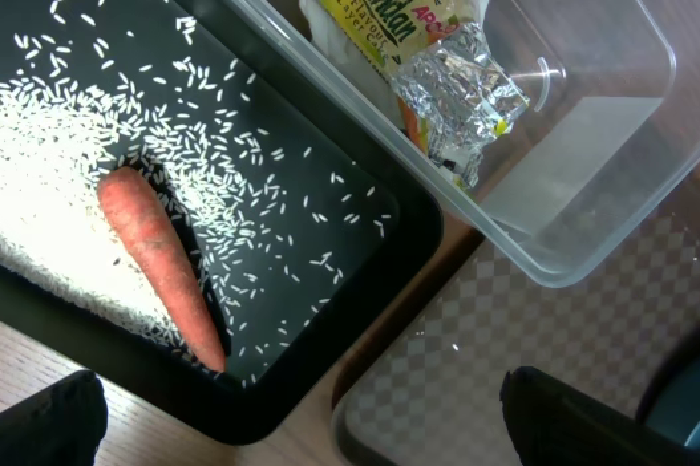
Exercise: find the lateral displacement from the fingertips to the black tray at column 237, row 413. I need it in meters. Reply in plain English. Lining my fingers up with the black tray at column 237, row 413 takes a sideways move of 0.041 m to the left.
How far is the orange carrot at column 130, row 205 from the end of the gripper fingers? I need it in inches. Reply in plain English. The distance from the fingertips to the orange carrot at column 130, row 205 is 6.2 in.
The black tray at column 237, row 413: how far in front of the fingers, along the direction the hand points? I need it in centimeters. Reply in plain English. The along-axis distance from the fingertips to the black tray at column 237, row 413 works out to 13.3 cm.
